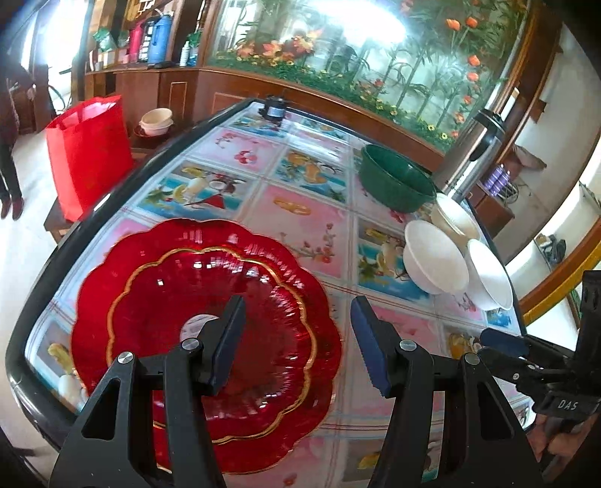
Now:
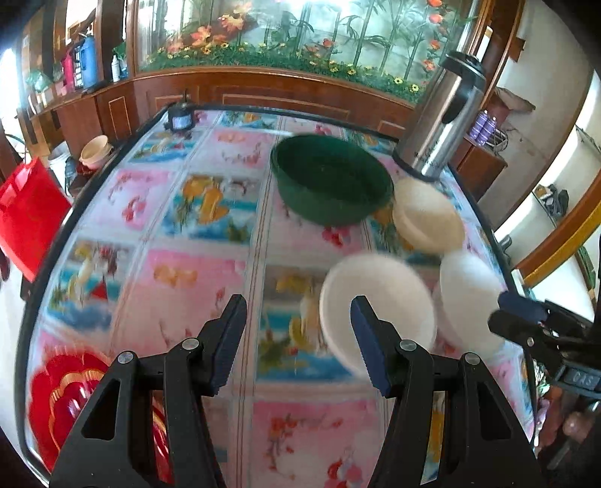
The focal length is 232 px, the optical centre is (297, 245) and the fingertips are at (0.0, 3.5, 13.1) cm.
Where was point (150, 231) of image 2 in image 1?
[266, 174]
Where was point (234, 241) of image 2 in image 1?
[335, 199]
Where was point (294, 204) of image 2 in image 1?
[372, 188]
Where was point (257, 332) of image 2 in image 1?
[356, 255]
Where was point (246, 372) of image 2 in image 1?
[351, 278]
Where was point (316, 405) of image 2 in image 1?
[398, 314]
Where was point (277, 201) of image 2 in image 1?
[357, 185]
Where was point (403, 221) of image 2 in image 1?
[442, 216]
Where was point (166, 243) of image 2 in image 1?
[282, 185]
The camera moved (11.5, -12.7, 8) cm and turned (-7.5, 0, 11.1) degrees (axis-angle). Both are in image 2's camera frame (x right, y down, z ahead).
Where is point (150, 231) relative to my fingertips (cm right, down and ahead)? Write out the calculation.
In image 1: (266, 174)
Lens distortion: too large to triangulate
Depth: about 25.5 cm
Right of the camera: about -18.9 cm
Down from the camera: about -1.8 cm
From the fingertips = (right, down, depth) - fingertips = (-18.9, -1.8, 25.5) - (0.0, 3.5, 13.1) = (-18.9, -5.3, 12.4) cm
Between the fingers? no
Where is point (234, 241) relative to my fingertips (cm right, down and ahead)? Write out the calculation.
In image 1: (335, 199)
Lens distortion: small
Without the rotation = (335, 199) rotated by (7.5, 0, -11.1) degrees = (323, 160)
Shift in x = 323 - 234 = 89 px
Pixels from centre = 323 - 297 = 26 px
Depth = (focal length * move right - pixels from centre * move ahead) / shift = (232 * 11.5 - 26 * 8) / 89 = (2668 - 208) / 89 = 2460 / 89 = 27.6 cm
Right of the camera: about -7.7 cm
Down from the camera: about -0.5 cm
From the fingertips = (right, down, depth) - fingertips = (-7.7, -0.5, 27.6) - (0.0, 3.5, 13.1) = (-7.7, -4.0, 14.5) cm
Between the fingers? no
